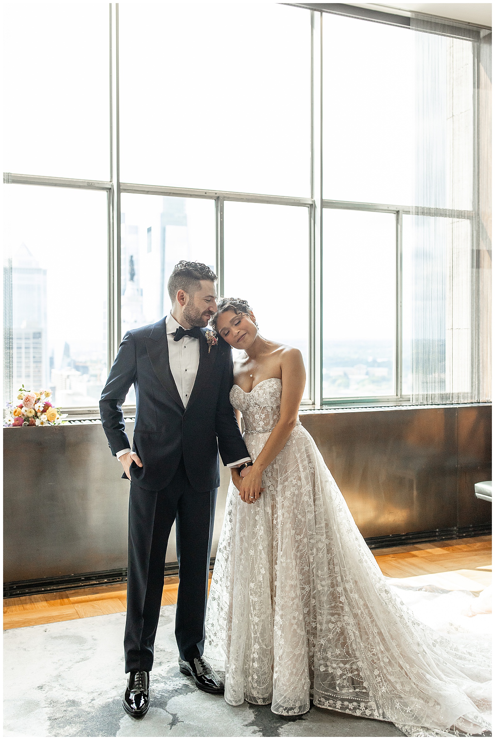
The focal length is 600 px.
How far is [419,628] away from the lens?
2.50 m

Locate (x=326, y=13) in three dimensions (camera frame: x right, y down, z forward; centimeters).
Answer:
(64, -285, 482)

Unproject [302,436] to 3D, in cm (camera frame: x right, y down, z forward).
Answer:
(24, 28, 257)

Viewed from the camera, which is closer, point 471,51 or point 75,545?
point 75,545

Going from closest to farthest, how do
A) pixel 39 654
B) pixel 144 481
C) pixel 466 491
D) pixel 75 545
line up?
pixel 144 481
pixel 39 654
pixel 75 545
pixel 466 491

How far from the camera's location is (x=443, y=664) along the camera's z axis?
7.84ft

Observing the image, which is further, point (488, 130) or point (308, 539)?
point (488, 130)

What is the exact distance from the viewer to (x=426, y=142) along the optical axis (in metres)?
5.09

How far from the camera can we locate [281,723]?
2.24m

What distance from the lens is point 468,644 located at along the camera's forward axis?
2.74 meters

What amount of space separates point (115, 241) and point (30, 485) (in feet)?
5.73

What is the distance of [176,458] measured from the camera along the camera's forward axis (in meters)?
2.45

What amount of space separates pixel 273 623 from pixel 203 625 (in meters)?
0.38

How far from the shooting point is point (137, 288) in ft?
14.3

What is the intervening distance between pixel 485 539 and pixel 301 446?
3.02 meters

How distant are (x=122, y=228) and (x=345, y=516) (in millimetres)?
2735

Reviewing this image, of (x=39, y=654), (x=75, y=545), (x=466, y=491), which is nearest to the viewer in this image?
(x=39, y=654)

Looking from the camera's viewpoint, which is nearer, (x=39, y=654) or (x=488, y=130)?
(x=39, y=654)

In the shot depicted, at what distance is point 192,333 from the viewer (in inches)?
101

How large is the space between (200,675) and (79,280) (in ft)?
8.98

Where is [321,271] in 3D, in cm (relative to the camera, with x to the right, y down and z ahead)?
(60, -80, 486)

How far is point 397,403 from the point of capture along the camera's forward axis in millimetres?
5191

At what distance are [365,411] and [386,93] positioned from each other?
277cm
